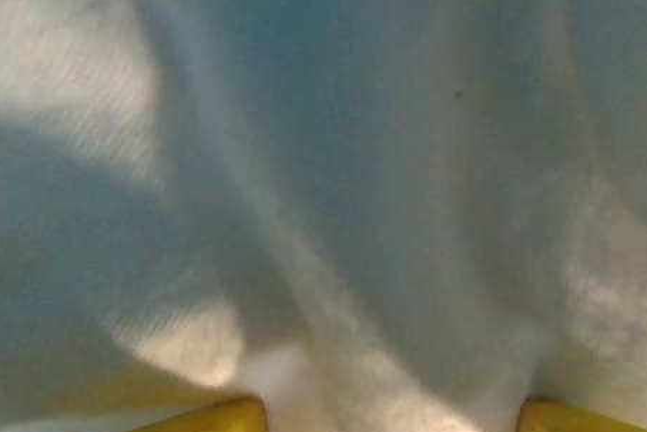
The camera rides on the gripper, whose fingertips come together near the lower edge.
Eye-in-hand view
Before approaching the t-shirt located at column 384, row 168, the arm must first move 0.1 centimeters left and 4.6 centimeters up.
